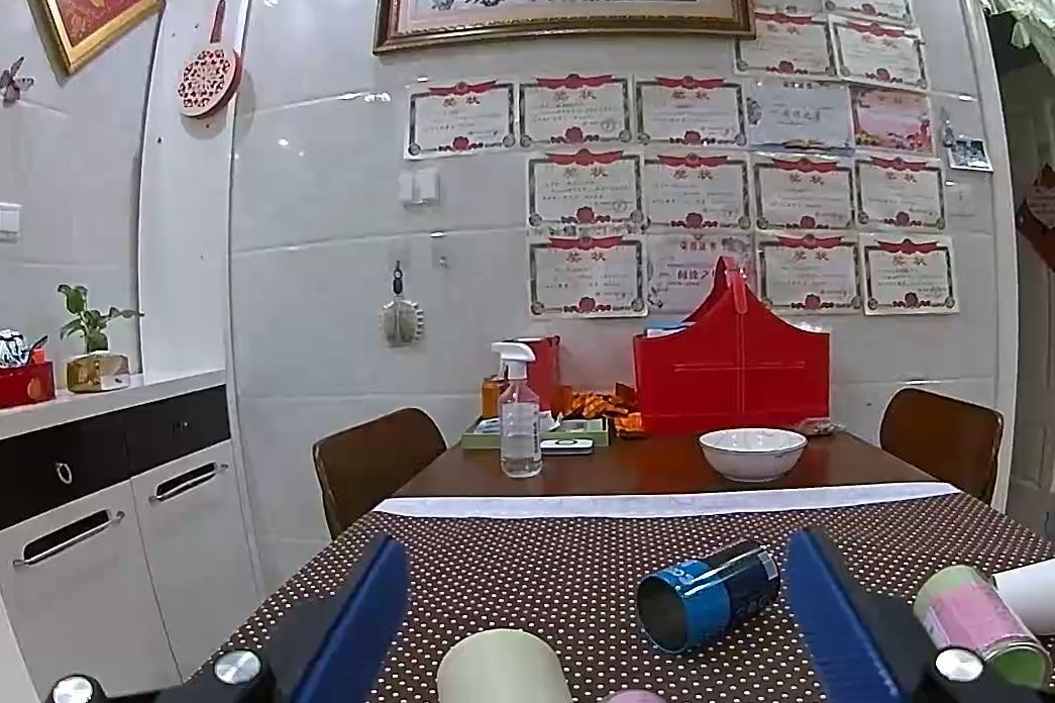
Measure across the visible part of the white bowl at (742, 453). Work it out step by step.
True span ≈ 14.9 cm
Edge pixels: (704, 455), (800, 455)
Span in the image = 800 − 704 = 96 px
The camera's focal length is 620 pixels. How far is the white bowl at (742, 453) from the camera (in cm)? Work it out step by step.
Depth = focal length × true span / span in the image = 620 × 14.9 / 96 = 96.2 cm
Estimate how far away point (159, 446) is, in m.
1.179
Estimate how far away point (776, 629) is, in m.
0.477
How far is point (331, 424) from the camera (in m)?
1.519
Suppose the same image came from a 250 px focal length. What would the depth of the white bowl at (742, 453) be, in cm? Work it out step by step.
Depth = focal length × true span / span in the image = 250 × 14.9 / 96 = 38.8 cm
